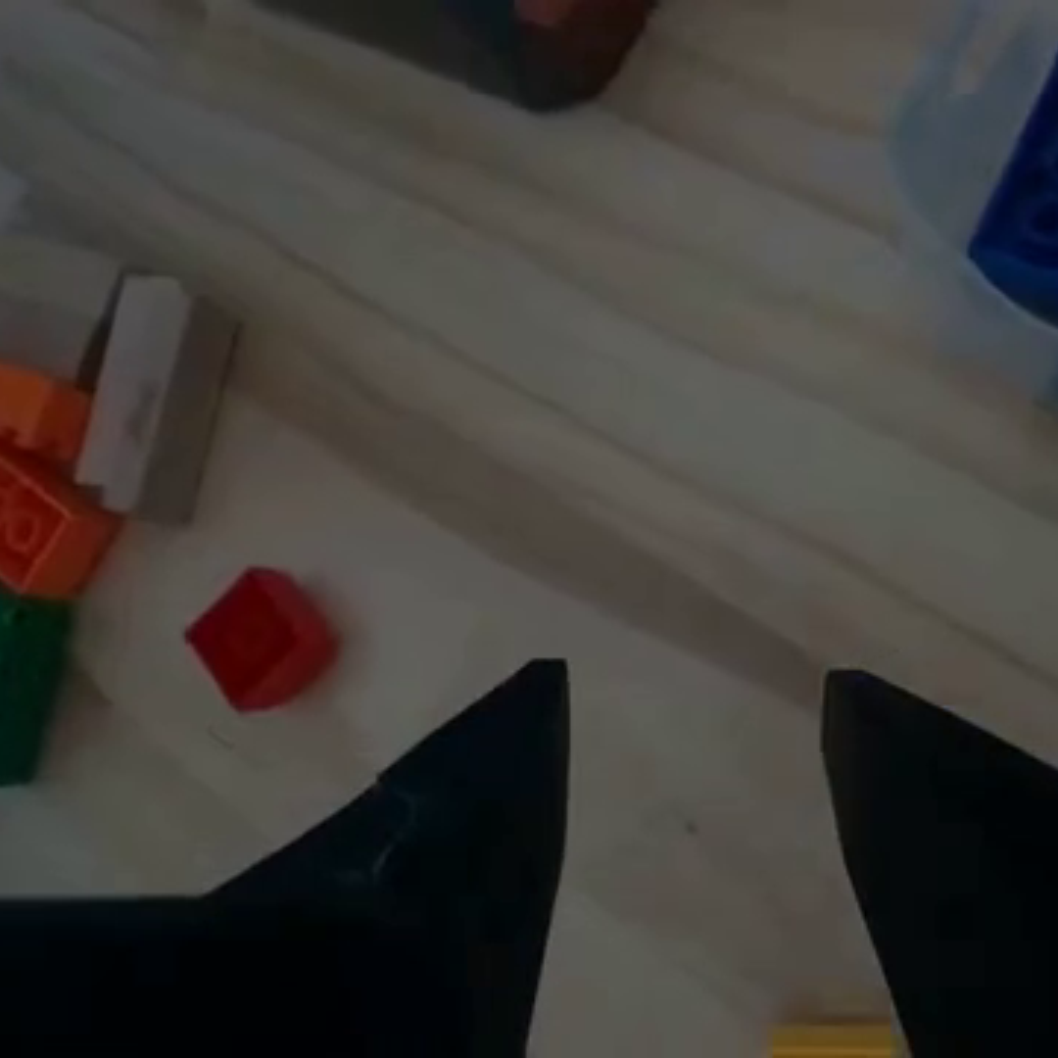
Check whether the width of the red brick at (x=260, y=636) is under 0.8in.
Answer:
no
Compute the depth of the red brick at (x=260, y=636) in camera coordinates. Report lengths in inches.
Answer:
I'd estimate 11in.
